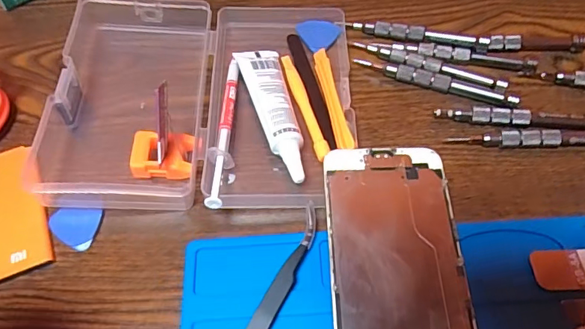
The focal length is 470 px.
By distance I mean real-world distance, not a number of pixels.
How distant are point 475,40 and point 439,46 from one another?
0.02 meters

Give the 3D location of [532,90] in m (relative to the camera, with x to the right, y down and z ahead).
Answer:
(0.152, -0.047, 0.299)

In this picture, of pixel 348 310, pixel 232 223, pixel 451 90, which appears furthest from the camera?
pixel 451 90

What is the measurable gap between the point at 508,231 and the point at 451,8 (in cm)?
17.5

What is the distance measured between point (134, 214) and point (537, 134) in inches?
9.15

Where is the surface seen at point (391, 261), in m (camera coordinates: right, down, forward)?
(0.048, 0.047, 0.227)

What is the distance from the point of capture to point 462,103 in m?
0.29

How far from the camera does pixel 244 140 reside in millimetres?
287

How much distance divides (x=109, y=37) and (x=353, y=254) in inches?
8.95

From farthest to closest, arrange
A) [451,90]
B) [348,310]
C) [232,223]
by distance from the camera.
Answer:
[451,90]
[232,223]
[348,310]

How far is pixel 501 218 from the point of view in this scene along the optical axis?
25.2 centimetres

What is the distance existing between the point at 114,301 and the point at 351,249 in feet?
0.40

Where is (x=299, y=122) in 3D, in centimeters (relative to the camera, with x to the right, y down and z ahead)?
(0.4, -2.5, 28.0)

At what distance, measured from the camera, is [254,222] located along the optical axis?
0.26 metres

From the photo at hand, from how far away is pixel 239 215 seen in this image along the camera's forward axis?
25.9cm

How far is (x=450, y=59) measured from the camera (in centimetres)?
30.6

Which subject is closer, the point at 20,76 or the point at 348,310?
the point at 348,310

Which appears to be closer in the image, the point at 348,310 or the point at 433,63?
the point at 348,310

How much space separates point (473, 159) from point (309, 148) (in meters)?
0.10

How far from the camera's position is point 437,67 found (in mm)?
300

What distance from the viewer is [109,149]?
28.6 centimetres

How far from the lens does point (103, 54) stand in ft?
1.05

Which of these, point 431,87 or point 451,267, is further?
point 431,87
